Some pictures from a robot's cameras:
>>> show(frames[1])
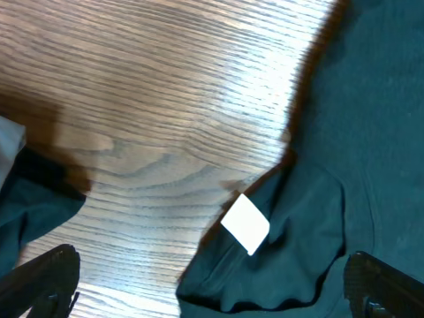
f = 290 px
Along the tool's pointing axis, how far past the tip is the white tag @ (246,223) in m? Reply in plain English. Only counting the approach direction, the white tag @ (246,223) is forward of the fingertip plane by 0.099 m.
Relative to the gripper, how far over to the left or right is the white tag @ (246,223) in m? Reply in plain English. The side-to-side move that centers the gripper on the white tag @ (246,223) is 0.024 m right.
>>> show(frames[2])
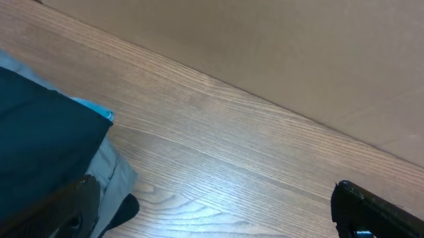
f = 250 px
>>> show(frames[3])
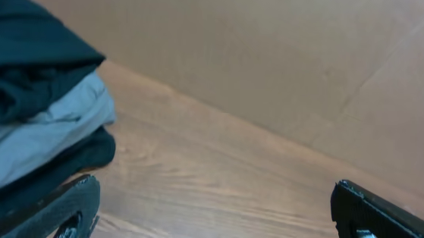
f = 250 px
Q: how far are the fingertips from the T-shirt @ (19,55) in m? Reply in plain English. The T-shirt @ (19,55) sits 0.275 m from the gripper's fingertips.
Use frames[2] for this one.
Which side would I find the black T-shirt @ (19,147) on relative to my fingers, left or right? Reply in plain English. To grasp the black T-shirt @ (19,147), the jaws have to slide left.
